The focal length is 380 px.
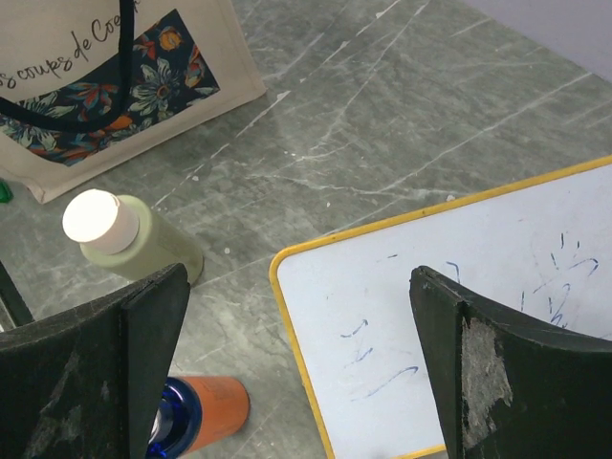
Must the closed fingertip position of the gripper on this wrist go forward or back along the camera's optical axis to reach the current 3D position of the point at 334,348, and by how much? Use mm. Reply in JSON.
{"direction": "forward", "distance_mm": 151}

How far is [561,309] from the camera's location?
0.303 meters

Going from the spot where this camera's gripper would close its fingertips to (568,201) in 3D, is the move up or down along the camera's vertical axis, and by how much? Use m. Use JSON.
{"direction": "up", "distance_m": 0.036}

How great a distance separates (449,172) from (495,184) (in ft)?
0.172

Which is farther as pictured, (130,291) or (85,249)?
(85,249)

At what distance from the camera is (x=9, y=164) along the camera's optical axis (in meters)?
0.438

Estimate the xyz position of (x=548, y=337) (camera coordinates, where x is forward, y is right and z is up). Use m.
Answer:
(0.076, 0.048, -0.023)

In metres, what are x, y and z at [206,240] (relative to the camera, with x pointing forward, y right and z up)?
(0.453, -0.129, -0.016)

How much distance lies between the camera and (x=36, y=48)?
0.325 meters

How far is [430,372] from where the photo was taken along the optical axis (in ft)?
0.413

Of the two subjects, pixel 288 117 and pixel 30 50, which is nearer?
pixel 30 50

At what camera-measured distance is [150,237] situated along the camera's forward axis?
1.090 feet

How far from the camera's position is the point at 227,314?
0.417 meters

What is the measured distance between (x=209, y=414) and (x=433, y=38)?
52.8 cm

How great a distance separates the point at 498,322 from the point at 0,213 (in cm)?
63.1

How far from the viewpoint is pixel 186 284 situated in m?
0.147

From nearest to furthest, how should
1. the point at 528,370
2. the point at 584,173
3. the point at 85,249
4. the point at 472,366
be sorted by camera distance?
the point at 528,370 < the point at 472,366 < the point at 584,173 < the point at 85,249

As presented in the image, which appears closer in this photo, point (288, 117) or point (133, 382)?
point (133, 382)

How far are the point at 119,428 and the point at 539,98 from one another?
540 millimetres

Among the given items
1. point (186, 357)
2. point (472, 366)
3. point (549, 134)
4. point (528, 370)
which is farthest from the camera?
point (549, 134)

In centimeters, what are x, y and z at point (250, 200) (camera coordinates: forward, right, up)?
(46.5, -7.8, 3.3)

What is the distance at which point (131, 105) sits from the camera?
17.43 inches

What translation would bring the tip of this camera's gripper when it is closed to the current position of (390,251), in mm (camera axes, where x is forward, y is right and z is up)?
(138, 62, -2)

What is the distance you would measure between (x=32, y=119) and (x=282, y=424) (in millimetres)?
390

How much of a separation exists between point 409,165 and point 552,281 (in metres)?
0.209

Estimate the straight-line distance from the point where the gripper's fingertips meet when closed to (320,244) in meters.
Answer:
0.134

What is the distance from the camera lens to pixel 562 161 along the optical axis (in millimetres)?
431
